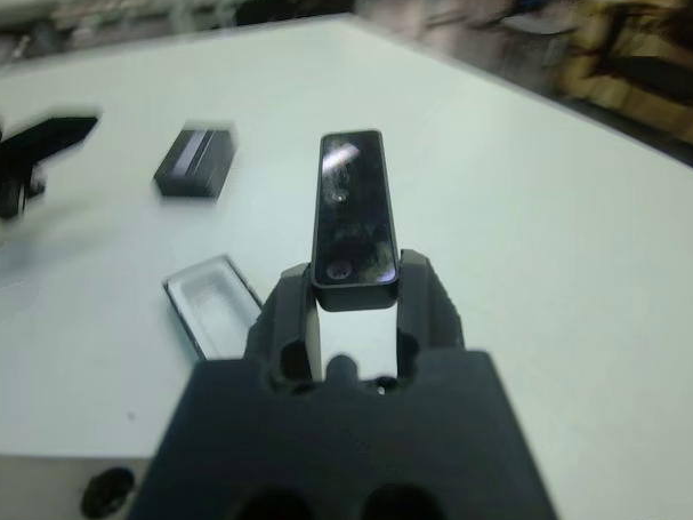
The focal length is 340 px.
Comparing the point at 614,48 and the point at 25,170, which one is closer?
the point at 25,170

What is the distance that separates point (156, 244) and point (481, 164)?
36.8cm

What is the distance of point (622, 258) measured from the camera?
312 millimetres

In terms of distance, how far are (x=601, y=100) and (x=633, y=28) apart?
423 millimetres

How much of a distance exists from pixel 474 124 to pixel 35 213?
533mm

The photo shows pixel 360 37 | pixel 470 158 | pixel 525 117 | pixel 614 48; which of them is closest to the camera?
pixel 470 158

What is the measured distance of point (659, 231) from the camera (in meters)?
0.342

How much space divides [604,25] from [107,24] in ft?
10.357

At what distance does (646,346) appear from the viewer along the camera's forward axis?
24.6cm

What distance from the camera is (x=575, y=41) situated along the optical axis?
7.017ft

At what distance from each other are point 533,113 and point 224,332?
1.830 ft

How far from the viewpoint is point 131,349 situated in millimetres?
226

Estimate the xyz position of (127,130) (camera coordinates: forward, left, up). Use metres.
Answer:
(0.450, 0.283, 0.166)

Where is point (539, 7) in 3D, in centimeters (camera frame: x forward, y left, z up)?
(237.3, -133.3, 174.3)

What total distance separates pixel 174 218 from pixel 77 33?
3121mm

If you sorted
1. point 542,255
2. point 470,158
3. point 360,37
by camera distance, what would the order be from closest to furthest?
point 542,255 < point 470,158 < point 360,37

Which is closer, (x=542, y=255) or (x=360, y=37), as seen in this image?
(x=542, y=255)

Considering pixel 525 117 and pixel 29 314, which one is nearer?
pixel 29 314

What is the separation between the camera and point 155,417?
19.5 cm

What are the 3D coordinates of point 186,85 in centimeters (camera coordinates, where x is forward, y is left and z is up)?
(56.9, 25.9, 28.3)

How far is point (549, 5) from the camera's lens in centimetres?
228.2

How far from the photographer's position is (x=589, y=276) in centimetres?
29.4

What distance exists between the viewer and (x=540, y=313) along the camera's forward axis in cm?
26.3
